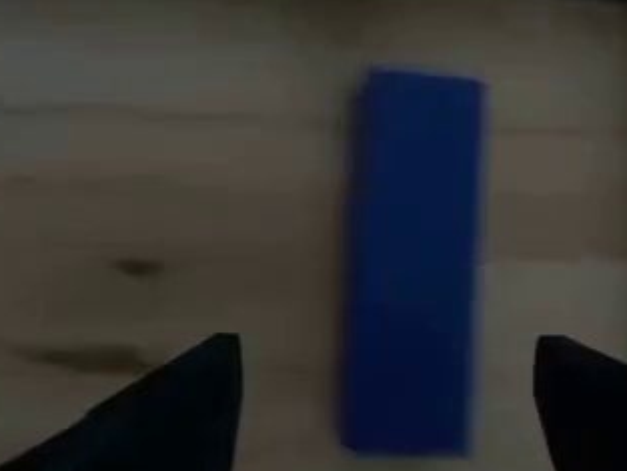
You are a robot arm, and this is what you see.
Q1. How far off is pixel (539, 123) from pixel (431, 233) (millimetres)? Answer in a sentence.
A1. The direct distance between pixel (431, 233) and pixel (539, 123) works out to 43mm.

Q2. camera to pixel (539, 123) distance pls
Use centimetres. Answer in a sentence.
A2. From the lens, pixel (539, 123) is about 14.6cm away.

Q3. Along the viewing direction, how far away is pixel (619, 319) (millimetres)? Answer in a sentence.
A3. Seen from the camera, pixel (619, 319) lies at a depth of 146mm.

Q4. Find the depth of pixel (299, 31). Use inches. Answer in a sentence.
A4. Pixel (299, 31) has a depth from the camera of 5.5in.

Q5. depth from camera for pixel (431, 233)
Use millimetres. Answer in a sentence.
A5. The distance from the camera to pixel (431, 233) is 126mm.

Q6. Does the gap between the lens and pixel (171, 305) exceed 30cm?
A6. no

